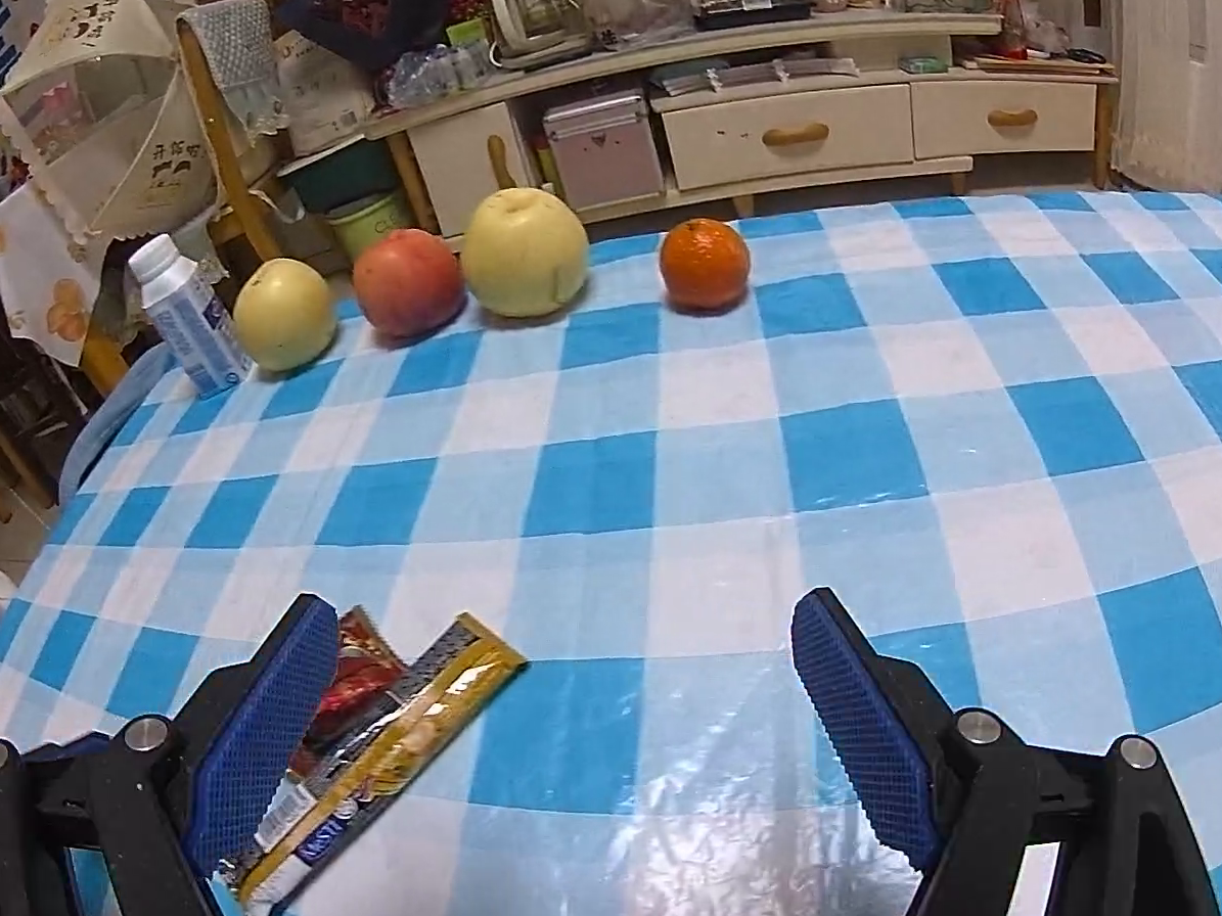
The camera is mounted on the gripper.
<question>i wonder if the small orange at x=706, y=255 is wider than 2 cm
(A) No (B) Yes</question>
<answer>B</answer>
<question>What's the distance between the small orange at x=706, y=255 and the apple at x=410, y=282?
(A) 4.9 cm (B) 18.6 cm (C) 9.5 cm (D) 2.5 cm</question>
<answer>B</answer>
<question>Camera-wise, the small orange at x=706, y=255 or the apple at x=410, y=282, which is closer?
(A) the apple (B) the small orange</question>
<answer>B</answer>
